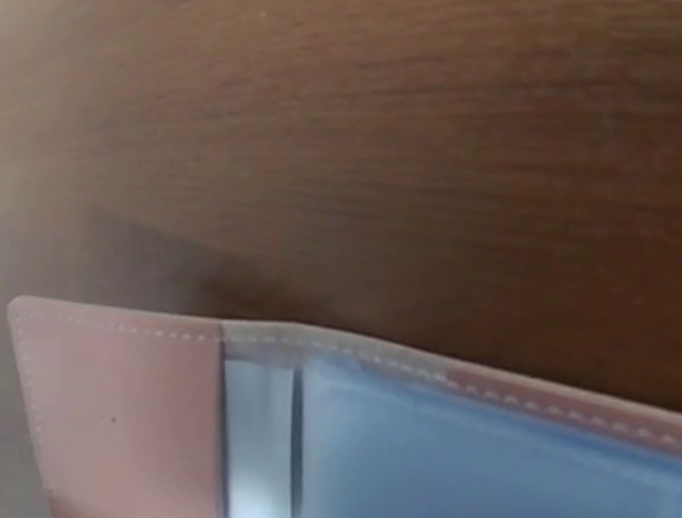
Report the depth difference of pixel <387, 104> with respect to pixel <622, 347>.
2.2 centimetres
What is the true 3D distance from pixel <465, 144> to pixel <622, 347>?
3.4 centimetres
Checking: how far is pixel <368, 34> from my camera right now?
10.0 centimetres
Depth of pixel <344, 110> from the viewer?
10.5 centimetres
Range to pixel <465, 144>?
9.1 centimetres
